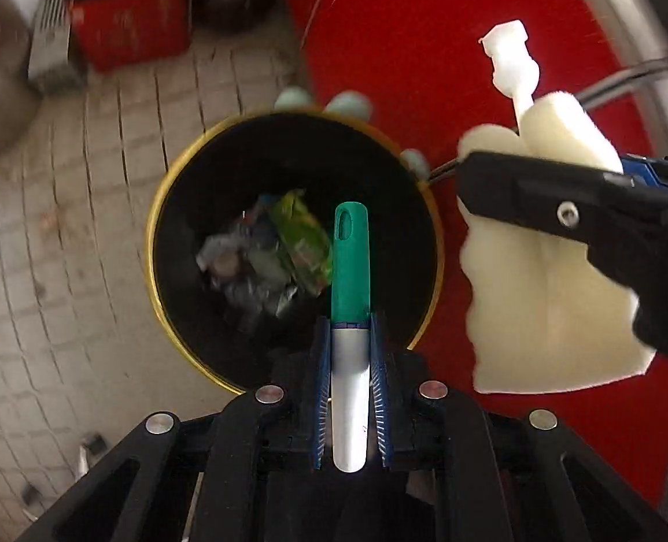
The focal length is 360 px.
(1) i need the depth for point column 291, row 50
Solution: About 77.8 cm from the camera.
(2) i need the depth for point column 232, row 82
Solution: About 74.5 cm from the camera.
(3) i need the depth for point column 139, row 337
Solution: About 66.5 cm from the camera.
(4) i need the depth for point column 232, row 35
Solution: About 74.2 cm from the camera.
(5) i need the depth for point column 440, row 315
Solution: About 47.9 cm from the camera.
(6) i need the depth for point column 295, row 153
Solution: About 36.0 cm from the camera.
